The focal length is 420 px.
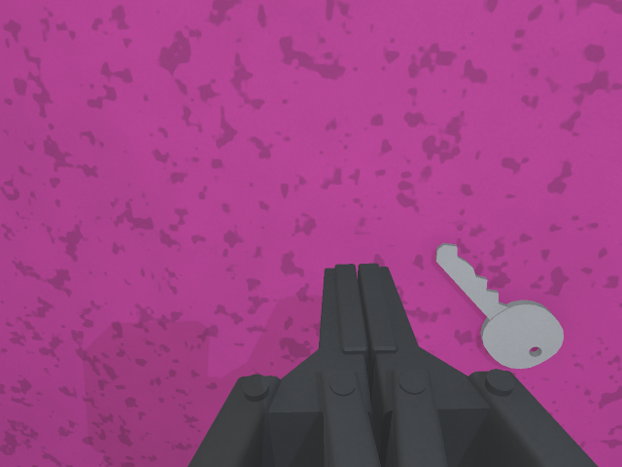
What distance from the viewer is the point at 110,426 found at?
18.7 centimetres

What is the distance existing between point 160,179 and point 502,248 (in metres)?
0.114

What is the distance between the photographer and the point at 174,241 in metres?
0.149

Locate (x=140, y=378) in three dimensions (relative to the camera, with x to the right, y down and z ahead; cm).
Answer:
(-7.1, 6.1, 17.4)

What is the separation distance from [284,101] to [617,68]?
9.1 cm

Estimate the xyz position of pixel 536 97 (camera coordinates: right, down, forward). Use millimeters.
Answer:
(63, -38, 116)

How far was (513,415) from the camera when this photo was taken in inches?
2.64

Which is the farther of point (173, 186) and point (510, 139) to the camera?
point (173, 186)

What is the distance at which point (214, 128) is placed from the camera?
132 mm

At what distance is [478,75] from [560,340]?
0.089 meters

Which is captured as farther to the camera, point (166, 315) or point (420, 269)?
point (166, 315)

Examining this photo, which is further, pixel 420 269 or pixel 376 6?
pixel 420 269

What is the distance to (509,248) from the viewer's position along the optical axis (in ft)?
0.432

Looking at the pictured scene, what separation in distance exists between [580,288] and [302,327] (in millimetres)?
93

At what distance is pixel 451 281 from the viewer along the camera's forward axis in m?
0.139

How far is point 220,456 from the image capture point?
0.063m

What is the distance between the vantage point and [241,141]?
13.2cm

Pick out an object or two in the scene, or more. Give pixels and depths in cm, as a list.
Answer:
- key (503,320): 13.8 cm
